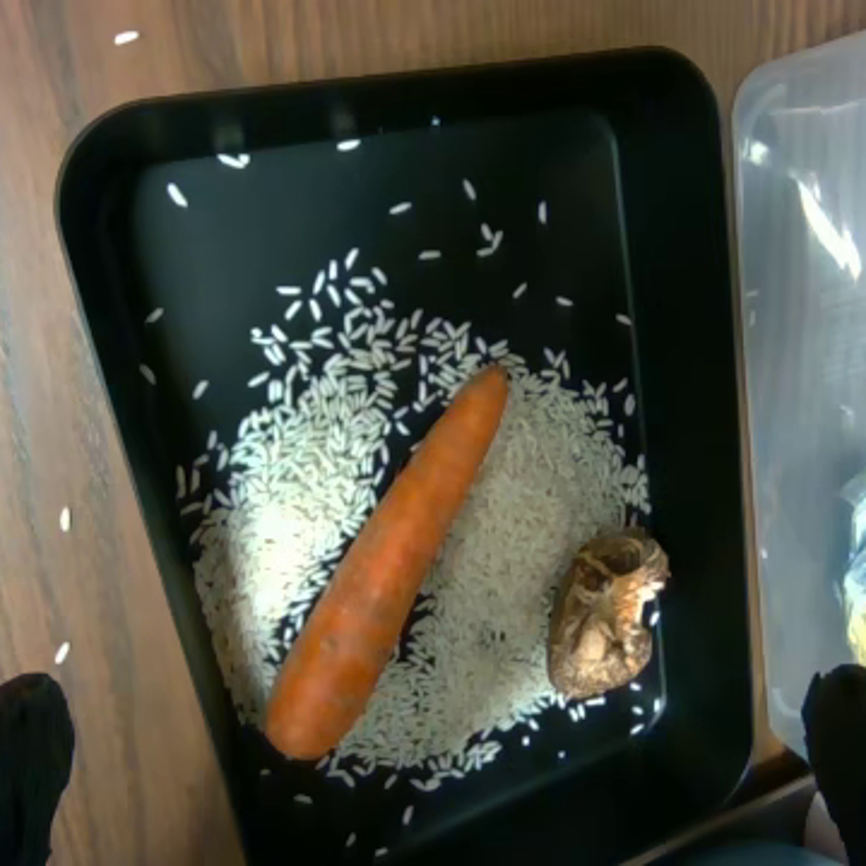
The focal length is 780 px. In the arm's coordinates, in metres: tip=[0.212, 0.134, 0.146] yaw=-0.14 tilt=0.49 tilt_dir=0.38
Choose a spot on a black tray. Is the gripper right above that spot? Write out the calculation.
Black tray: at (147, 313)
Spot straight below the gripper: (218, 445)
Gap right in the image ≈ -0.017 m
Gap up in the image ≈ 0.039 m
Image right, in the arm's axes = (cos(yaw), sin(yaw)) = (cos(-0.14), sin(-0.14)) = (0.990, -0.140)
Image up, in the arm's axes = (-sin(yaw), cos(yaw)) = (0.140, 0.990)
Move = gap right × image right + gap up × image up = -0.017 × (0.990, -0.140) + 0.039 × (0.140, 0.990) = (-0.011, 0.041) m
Target = tip + move = (0.212, 0.134) + (-0.011, 0.041) = (0.201, 0.175) m
Length of the move = √((-0.011)² + 0.041²) = 0.042 m
Lined up (within 0.02 m)? 0.042 ≥ 0.02, so no
